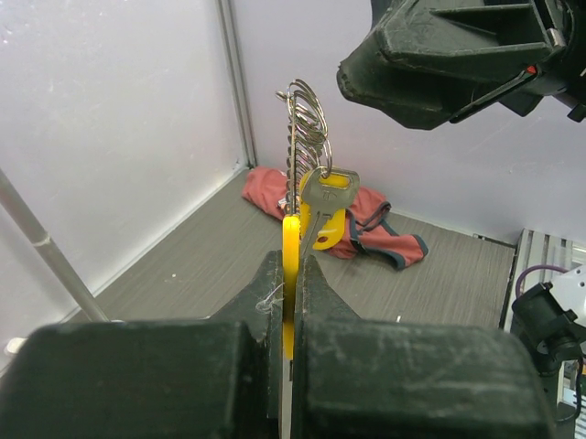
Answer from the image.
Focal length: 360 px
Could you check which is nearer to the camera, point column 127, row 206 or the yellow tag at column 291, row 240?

The yellow tag at column 291, row 240.

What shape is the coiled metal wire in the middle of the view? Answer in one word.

Spiral

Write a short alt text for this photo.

A dark gripper holds something yellow beside a hanging metal item, with a crumpled cloth on a grey surface behind.

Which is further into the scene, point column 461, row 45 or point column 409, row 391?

Point column 461, row 45.

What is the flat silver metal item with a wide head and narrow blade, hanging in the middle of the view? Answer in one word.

Key

